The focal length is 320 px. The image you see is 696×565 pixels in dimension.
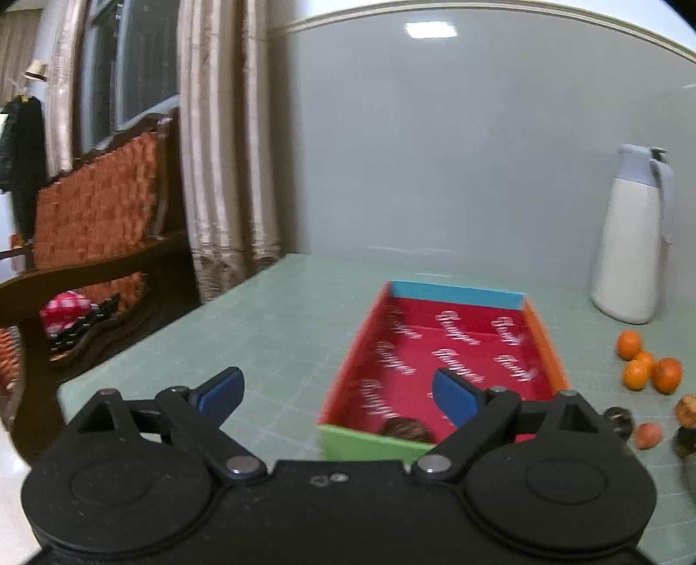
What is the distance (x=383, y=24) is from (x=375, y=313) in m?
0.560

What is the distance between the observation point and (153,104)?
91.2 cm

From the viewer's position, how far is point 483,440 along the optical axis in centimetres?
6.7

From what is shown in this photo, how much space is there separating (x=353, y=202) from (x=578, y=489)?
62.6cm

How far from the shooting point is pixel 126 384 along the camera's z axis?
271 mm

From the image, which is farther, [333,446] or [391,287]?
[391,287]

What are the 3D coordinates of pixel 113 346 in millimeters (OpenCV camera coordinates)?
(-485, 112, 562)

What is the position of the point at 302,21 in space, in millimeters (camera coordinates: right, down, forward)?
(-83, -586, 515)

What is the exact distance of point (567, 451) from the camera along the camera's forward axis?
0.179 feet

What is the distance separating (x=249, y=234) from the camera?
2.113 feet

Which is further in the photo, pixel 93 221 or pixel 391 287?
pixel 93 221

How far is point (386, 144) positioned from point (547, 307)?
1.306 feet

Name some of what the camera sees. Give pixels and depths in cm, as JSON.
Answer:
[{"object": "red-lined box", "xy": [447, 353], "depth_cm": 32.0}, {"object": "dark round fruit", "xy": [409, 429], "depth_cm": 20.0}]

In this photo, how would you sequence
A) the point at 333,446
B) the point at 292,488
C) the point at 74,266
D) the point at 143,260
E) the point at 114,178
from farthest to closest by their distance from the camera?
the point at 114,178 > the point at 143,260 > the point at 74,266 > the point at 333,446 > the point at 292,488

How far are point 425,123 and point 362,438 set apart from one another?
537 mm

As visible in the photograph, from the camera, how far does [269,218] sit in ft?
2.116

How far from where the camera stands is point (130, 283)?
0.684 m

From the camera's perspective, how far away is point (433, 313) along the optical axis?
361 millimetres
